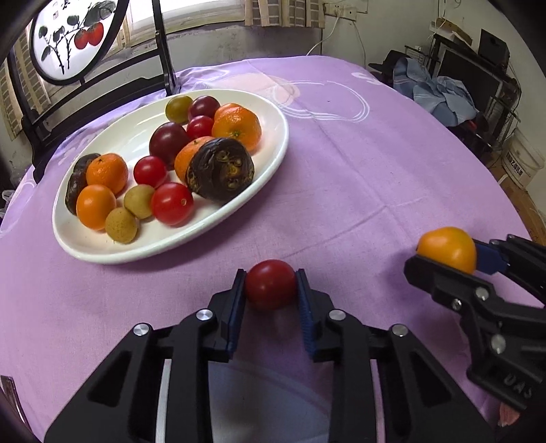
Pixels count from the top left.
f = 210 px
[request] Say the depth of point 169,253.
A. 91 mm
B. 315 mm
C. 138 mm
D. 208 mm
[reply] C
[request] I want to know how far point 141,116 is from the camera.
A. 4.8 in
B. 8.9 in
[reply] B
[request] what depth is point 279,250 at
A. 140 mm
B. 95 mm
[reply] A
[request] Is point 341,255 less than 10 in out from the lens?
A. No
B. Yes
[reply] B
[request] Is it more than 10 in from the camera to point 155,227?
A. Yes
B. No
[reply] B
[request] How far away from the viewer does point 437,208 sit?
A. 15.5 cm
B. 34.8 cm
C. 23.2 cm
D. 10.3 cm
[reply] A
